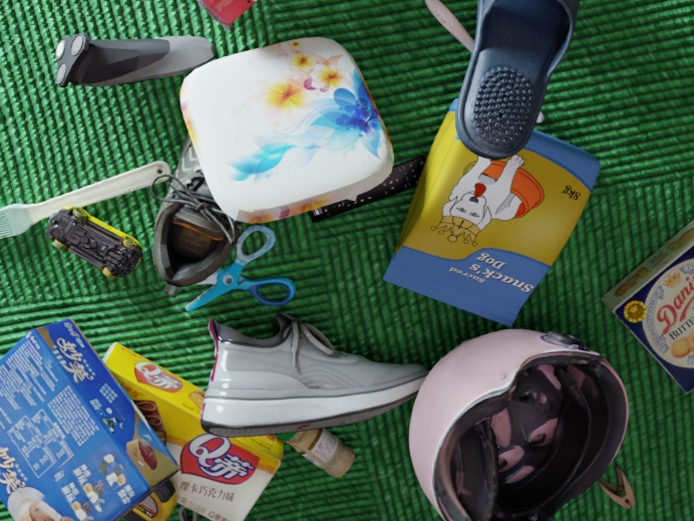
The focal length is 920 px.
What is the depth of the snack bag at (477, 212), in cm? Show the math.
Edge pixels: (535, 130), (466, 311)
True size parallel to the image plane ≈ 20.2 cm
Size in pixels = √((535 - 466)² + (311 - 130)²) = 194 px
Distance = focal length · true size / size in pixels = 920 · 20.2 / 194 = 95.8 cm
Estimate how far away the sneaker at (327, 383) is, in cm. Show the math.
Edge pixels: (204, 392), (427, 373)
True size parallel to the image plane ≈ 24.7 cm
Size in pixels = √((427 - 204)² + (392 - 373)²) = 224 px
Distance = focal length · true size / size in pixels = 920 · 24.7 / 224 = 101.4 cm
